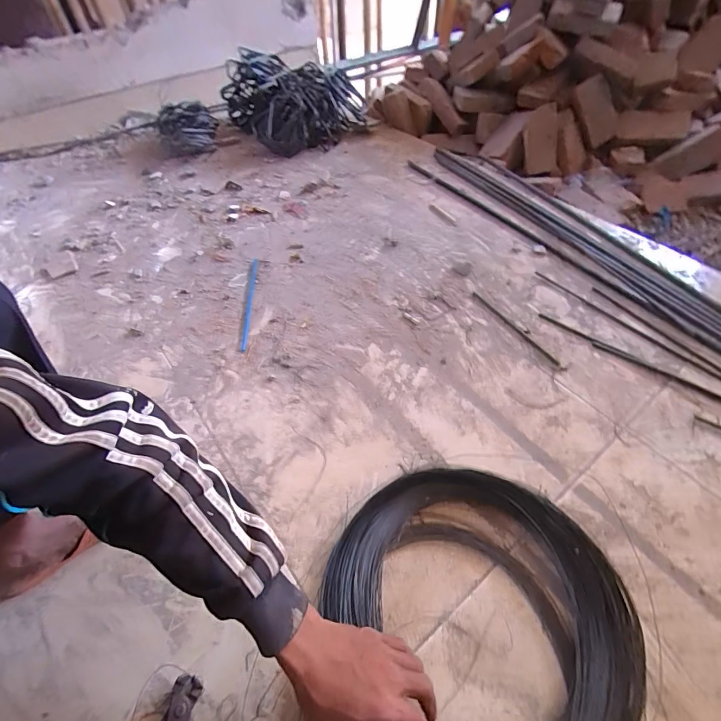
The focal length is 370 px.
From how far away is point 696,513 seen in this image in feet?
1.550

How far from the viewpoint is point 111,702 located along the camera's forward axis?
38.4 centimetres

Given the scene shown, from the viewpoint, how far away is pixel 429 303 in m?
0.736

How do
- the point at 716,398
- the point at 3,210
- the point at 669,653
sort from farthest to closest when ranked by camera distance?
the point at 3,210 → the point at 716,398 → the point at 669,653

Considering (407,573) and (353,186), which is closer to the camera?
(407,573)

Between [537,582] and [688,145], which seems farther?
[688,145]

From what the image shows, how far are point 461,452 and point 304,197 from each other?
2.550ft

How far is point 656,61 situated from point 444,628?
4.496ft

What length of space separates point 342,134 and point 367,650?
1.290 metres

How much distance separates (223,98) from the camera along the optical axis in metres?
1.142

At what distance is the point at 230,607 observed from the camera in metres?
0.307

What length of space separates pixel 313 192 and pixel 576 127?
79.5 centimetres

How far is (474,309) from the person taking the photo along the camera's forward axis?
0.725 metres

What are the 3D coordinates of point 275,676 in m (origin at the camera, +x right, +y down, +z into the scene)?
(-0.092, 0.340, 0.395)

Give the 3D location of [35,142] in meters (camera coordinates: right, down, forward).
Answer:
(-0.977, -0.655, 1.107)

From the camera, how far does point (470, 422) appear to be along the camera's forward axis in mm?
575

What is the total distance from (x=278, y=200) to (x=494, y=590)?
0.958 metres

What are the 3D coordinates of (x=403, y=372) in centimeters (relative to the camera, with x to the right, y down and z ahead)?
(7.5, 2.1, 63.9)

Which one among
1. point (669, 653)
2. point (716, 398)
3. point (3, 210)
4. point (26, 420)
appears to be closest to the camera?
point (26, 420)

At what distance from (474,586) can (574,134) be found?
1.248 meters

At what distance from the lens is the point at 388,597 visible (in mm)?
436

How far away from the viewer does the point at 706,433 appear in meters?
0.536

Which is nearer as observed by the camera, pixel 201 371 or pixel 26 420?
pixel 26 420
